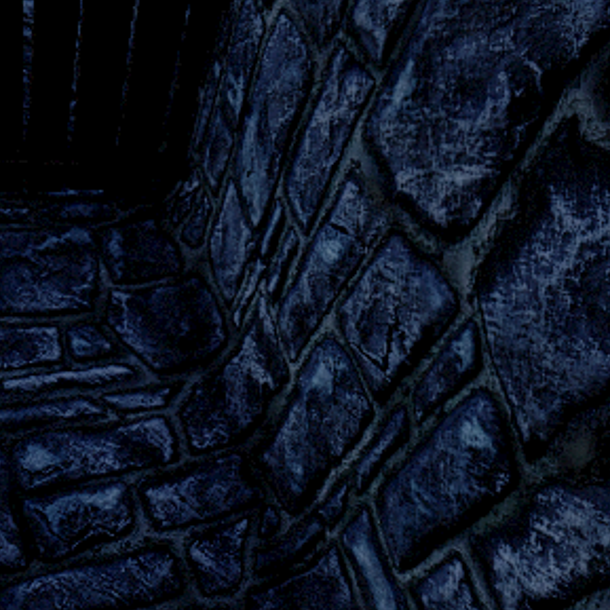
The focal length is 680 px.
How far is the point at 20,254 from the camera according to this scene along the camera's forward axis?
4.98m

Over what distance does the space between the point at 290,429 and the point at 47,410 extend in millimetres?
1560

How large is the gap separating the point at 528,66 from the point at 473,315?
2.77 feet

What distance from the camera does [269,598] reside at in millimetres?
3869

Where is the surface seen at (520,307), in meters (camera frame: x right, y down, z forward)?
(0.73, 0.01, 2.25)

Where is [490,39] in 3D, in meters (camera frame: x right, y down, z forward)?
(0.63, -0.88, 2.32)

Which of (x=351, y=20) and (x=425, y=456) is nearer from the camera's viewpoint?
(x=425, y=456)

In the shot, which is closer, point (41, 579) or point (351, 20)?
point (351, 20)

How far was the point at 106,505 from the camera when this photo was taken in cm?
401

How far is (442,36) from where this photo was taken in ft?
8.34

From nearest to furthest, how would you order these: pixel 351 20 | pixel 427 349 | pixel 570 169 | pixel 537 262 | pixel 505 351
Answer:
pixel 570 169
pixel 537 262
pixel 505 351
pixel 427 349
pixel 351 20

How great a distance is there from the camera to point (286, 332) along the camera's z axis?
390cm

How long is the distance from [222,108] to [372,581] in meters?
3.02

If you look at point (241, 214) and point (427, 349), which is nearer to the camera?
point (427, 349)

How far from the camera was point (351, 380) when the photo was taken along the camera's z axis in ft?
10.8

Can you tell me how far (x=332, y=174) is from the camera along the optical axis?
3.31 m

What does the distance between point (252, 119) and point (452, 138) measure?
185 centimetres

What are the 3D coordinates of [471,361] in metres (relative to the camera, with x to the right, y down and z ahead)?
(0.63, 0.22, 2.49)

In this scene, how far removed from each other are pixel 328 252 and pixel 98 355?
2053 millimetres

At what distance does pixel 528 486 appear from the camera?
7.39 feet

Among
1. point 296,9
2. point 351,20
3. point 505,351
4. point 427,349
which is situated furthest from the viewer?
point 296,9

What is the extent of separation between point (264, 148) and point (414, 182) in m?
1.45

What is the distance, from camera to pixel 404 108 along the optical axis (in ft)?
9.09
